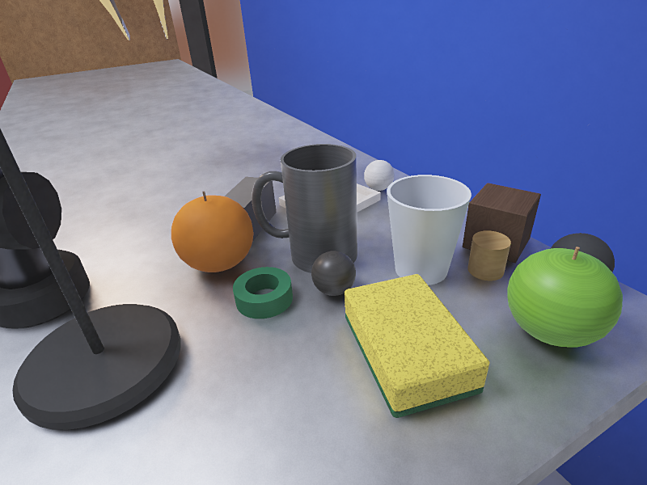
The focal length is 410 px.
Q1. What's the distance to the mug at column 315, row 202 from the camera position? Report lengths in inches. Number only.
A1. 15.3

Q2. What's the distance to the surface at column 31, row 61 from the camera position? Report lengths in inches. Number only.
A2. 61.6

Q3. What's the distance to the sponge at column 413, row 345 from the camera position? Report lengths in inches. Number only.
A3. 11.8

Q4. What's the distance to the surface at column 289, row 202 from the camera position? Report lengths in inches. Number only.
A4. 16.0

